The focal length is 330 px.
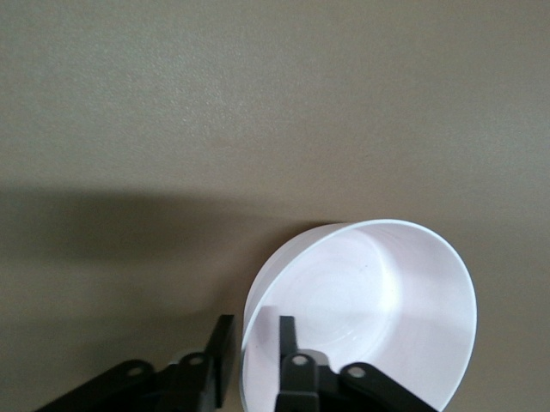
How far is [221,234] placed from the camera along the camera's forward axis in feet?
0.516

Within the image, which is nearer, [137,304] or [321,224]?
[137,304]

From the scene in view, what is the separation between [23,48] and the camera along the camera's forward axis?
0.397 ft

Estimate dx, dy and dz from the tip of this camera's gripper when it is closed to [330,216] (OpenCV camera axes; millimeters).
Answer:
(38, -59, 9)

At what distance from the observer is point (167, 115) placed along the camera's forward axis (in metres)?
0.140

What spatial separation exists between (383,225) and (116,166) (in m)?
0.123

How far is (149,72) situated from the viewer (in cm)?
13.5

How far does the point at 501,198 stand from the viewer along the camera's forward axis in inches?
8.22

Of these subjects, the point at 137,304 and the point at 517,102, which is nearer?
the point at 137,304

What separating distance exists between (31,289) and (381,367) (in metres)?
0.183

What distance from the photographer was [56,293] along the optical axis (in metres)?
0.140

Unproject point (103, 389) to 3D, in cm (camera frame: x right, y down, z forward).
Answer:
(-5.3, 5.5, 10.0)

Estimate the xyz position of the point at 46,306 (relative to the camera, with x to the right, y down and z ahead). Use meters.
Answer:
(-0.097, 0.041, 0.139)

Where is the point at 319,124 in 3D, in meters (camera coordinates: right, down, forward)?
(0.020, -0.042, 0.162)

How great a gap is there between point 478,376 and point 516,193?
5.12 inches

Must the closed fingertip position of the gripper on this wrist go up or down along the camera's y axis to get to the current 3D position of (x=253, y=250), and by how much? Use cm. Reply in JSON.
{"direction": "up", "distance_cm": 4.2}

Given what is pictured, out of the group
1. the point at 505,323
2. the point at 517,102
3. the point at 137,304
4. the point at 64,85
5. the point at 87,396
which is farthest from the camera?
the point at 505,323

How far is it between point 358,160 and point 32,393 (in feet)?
0.604

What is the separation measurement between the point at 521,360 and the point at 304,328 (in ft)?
0.585

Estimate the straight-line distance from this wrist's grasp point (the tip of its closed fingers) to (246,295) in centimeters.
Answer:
2.0

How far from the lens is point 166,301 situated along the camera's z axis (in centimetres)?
15.5

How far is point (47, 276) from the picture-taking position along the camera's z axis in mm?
138

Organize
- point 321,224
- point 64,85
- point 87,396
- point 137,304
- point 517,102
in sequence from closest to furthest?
point 87,396, point 64,85, point 137,304, point 321,224, point 517,102

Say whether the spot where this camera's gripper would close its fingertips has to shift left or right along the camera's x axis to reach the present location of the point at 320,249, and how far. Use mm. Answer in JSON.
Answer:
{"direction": "right", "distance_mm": 34}

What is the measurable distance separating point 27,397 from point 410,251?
193 millimetres

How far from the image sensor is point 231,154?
15.1 centimetres

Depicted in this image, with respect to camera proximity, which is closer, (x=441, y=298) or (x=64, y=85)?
(x=64, y=85)
